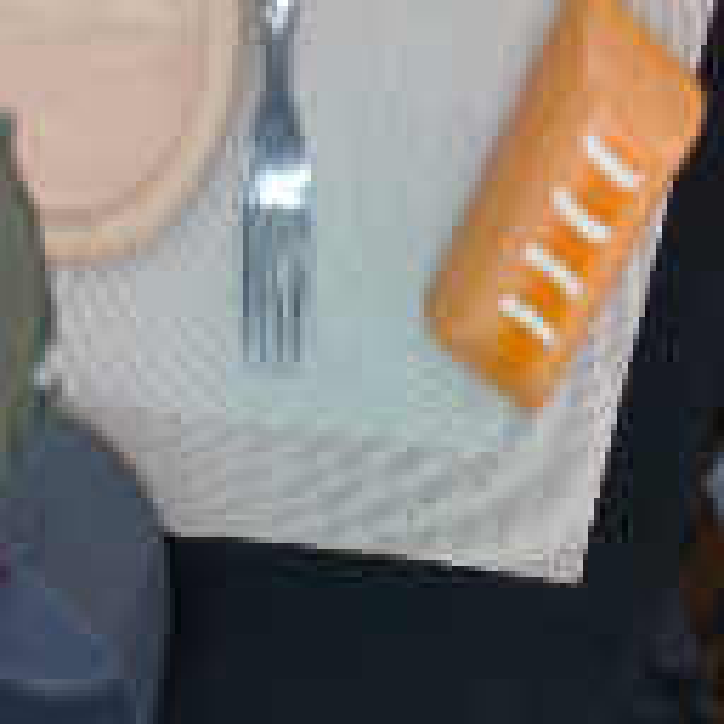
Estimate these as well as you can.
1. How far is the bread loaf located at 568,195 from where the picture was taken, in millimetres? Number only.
224
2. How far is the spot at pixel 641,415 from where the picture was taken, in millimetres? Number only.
284
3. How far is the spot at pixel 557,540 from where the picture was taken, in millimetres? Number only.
305
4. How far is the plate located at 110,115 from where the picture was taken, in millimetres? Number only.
242
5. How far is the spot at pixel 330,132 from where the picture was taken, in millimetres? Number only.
247
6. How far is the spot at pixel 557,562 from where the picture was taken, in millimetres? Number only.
309
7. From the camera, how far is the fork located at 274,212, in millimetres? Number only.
253
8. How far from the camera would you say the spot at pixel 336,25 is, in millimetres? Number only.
235
